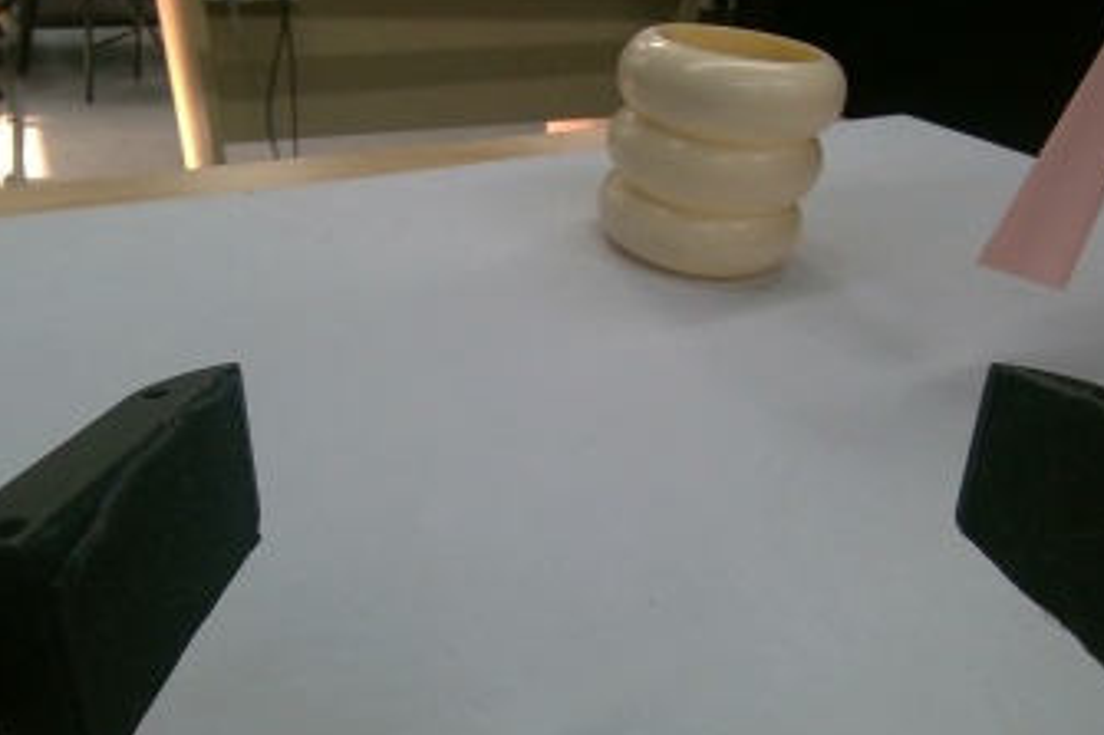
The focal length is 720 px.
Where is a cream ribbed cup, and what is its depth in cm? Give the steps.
Location: (723, 143)
Edges: (607, 134), (818, 168)
Apparent span = sqrt((818 - 607)^2 + (168 - 134)^2) = 214 px
True span ≈ 9.8 cm
Distance from the camera = focal length * true span / apparent span = 720 * 9.8 / 214 = 33.0 cm
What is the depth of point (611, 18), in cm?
156.0
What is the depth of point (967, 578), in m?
0.212
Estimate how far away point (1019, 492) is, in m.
0.085
